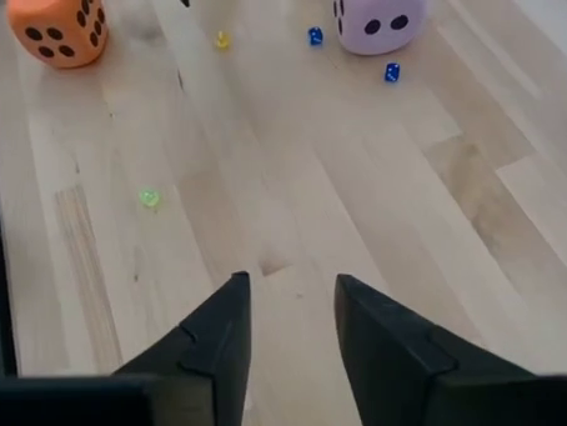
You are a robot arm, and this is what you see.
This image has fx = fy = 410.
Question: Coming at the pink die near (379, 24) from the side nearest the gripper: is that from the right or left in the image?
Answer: Left

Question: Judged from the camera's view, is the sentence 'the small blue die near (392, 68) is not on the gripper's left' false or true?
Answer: True

